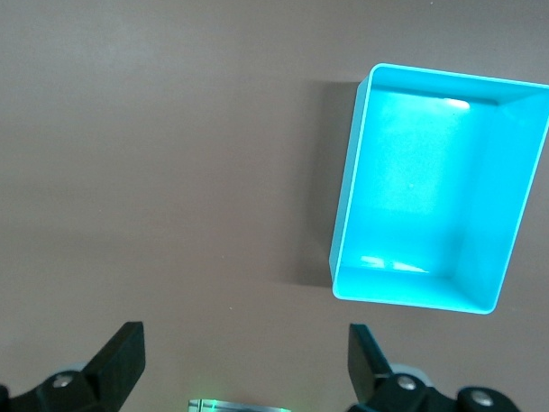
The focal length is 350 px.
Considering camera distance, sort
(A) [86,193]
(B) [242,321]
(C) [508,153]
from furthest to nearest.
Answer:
(B) [242,321], (A) [86,193], (C) [508,153]

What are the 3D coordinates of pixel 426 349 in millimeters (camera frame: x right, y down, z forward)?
(276, 260, 630)

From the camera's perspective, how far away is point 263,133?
54.4cm

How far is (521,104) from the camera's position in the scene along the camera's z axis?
47.9cm

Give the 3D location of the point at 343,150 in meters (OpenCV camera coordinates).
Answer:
(0.109, -0.088, 0.551)

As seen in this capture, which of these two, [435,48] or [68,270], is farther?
[68,270]

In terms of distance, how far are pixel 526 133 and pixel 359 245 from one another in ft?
0.921

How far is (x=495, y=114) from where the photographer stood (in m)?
0.535

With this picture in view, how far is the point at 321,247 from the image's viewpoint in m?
0.586

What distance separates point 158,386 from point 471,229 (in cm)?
61.8

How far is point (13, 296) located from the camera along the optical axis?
0.604 meters

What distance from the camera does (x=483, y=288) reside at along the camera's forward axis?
1.667ft

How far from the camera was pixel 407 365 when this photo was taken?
0.637 m

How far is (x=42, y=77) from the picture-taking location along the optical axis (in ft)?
1.720

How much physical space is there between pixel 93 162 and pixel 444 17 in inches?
22.85

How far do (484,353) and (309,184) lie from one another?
0.452 metres

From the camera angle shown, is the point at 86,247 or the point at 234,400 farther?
the point at 234,400

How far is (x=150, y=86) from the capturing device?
1.731ft

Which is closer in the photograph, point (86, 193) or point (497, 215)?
point (497, 215)

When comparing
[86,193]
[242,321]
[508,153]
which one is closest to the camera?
[508,153]

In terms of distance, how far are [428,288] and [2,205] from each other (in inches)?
27.58

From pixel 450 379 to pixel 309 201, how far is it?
433 millimetres

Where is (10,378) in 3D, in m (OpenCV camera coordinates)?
(-0.490, 0.319, 0.640)
